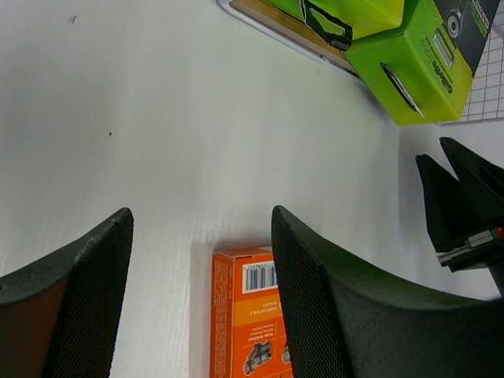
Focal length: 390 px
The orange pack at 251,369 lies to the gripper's right.
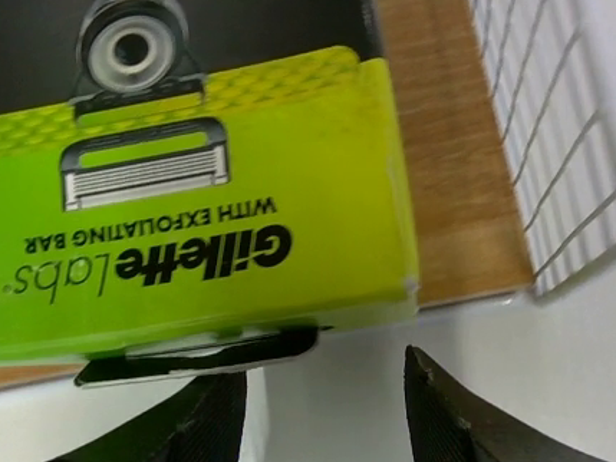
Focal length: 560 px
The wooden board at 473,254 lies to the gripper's right.
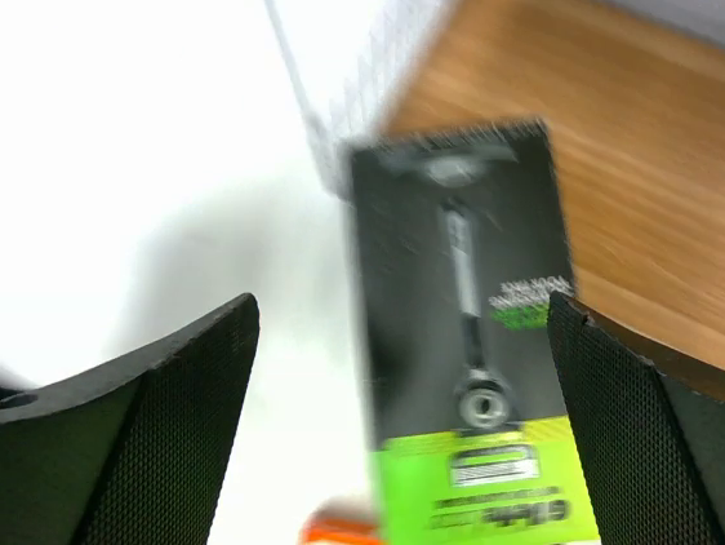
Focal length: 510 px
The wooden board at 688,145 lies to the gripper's right.
